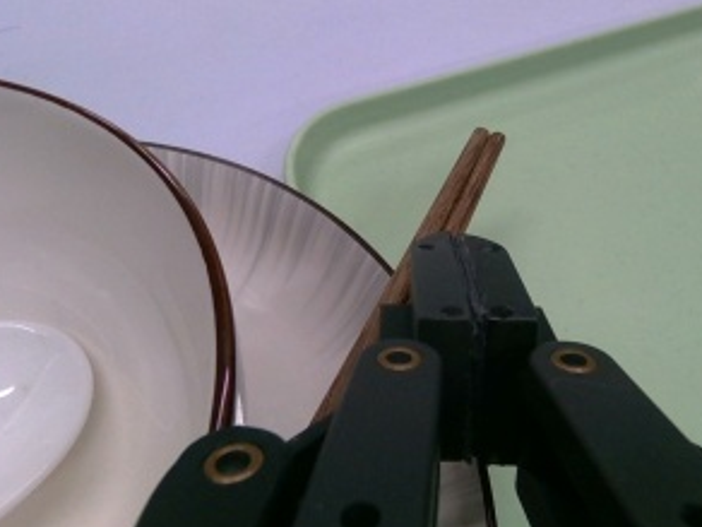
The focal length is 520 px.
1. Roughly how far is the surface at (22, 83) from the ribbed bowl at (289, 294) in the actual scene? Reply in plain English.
From the surface at (22, 83) to the ribbed bowl at (289, 294) it is 13.4 centimetres.
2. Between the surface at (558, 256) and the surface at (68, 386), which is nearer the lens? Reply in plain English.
Of the surface at (68, 386) and the surface at (558, 256), the one in front from the camera's view is the surface at (68, 386).
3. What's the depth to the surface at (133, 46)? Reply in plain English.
The picture puts the surface at (133, 46) at a depth of 21.0 centimetres.
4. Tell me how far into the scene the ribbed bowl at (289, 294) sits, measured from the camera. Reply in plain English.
The distance from the camera to the ribbed bowl at (289, 294) is 13.5 centimetres.
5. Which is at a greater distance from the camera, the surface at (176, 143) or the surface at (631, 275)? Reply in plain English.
For the surface at (176, 143) versus the surface at (631, 275), the deeper object is the surface at (176, 143).
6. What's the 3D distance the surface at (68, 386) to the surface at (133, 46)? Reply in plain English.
In the real scene, the surface at (68, 386) and the surface at (133, 46) are separated by 14.9 centimetres, point to point.
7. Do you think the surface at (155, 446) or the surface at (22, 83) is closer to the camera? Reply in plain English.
Of the surface at (155, 446) and the surface at (22, 83), the one in front from the camera's view is the surface at (155, 446).
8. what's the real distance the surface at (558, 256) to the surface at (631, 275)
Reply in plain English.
The segment joining the surface at (558, 256) and the surface at (631, 275) has a length of 2.3 centimetres.
